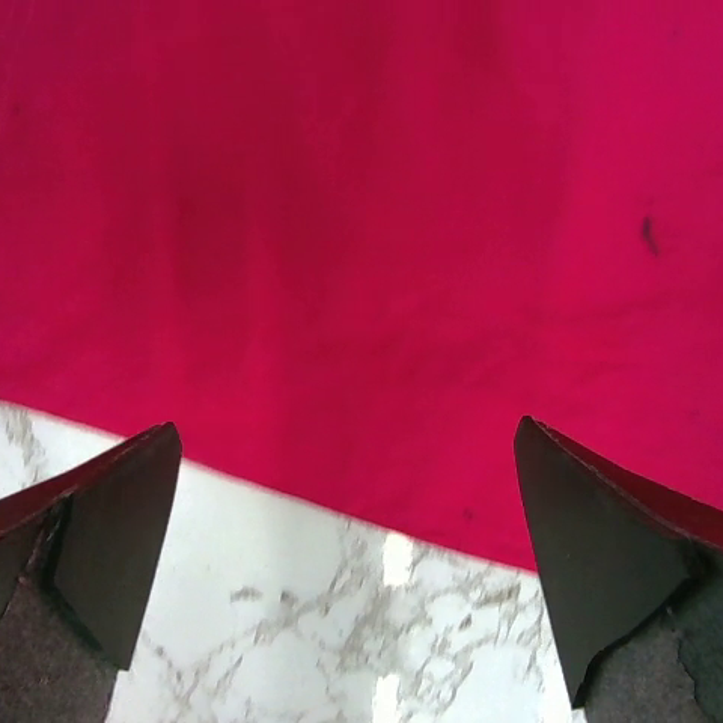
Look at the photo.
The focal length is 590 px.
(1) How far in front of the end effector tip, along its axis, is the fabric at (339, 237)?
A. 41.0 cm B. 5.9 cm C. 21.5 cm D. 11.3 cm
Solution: D. 11.3 cm
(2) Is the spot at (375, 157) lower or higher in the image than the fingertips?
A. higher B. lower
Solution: A. higher
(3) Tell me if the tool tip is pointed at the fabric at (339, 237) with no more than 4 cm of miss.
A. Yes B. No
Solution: A. Yes
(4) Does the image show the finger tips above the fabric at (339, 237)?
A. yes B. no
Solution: B. no
